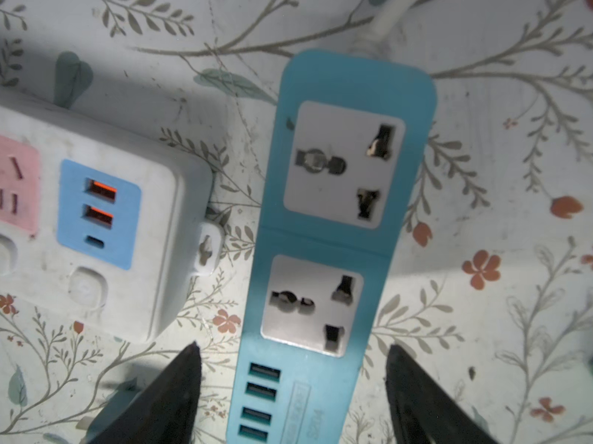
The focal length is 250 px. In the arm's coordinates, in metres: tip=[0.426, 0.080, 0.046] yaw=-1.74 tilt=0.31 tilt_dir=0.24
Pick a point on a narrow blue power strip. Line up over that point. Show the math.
Narrow blue power strip: at (335, 215)
Spot straight below the gripper: (292, 348)
Error right in the image ≈ 0.016 m
Error up in the image ≈ 0.051 m
Image right, in the arm's axes = (cos(yaw), sin(yaw)) = (cos(-1.74), sin(-1.74)) = (-0.168, -0.986)
Image up, in the arm's axes = (-sin(yaw), cos(yaw)) = (0.986, -0.168)
Move = error right × image right + error up × image up = 0.016 × (-0.168, -0.986) + 0.051 × (0.986, -0.168) = (0.048, -0.024) m
Target = tip + move = (0.426, 0.080) + (0.048, -0.024) = (0.474, 0.056) m
Length of the move = √(0.048² + (-0.024)²) = 0.054 m
Lined up before moving (within 0.02 m)? 0.054 ≥ 0.02, so no
